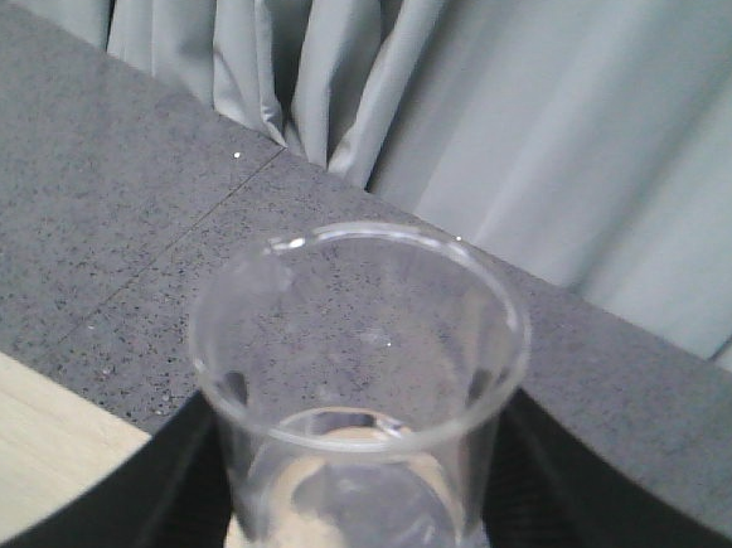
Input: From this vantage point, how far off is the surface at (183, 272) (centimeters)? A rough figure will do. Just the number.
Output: 42
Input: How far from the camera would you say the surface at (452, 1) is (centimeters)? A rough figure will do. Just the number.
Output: 48
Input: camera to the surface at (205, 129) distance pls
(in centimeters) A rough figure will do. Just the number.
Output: 56
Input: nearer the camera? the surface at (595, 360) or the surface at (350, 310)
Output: surface at (350, 310)
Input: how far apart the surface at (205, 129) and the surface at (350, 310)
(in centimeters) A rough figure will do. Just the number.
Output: 46
